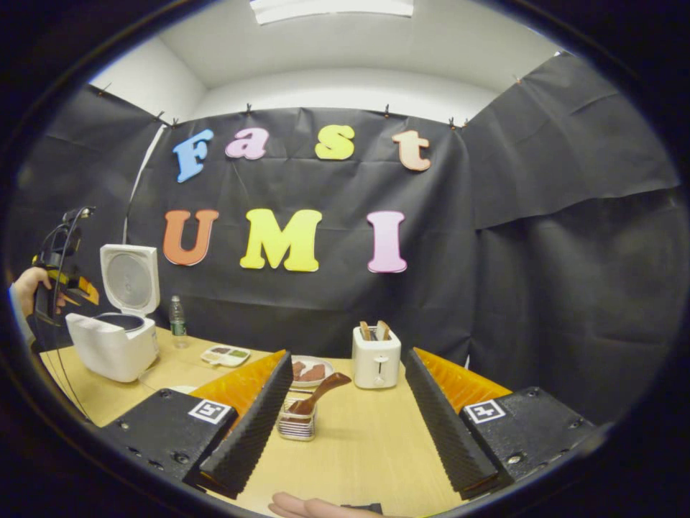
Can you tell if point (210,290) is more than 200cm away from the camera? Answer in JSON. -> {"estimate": false}
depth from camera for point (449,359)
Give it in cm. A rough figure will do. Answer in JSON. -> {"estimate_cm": 88}
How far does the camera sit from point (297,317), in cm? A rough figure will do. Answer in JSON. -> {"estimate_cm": 92}
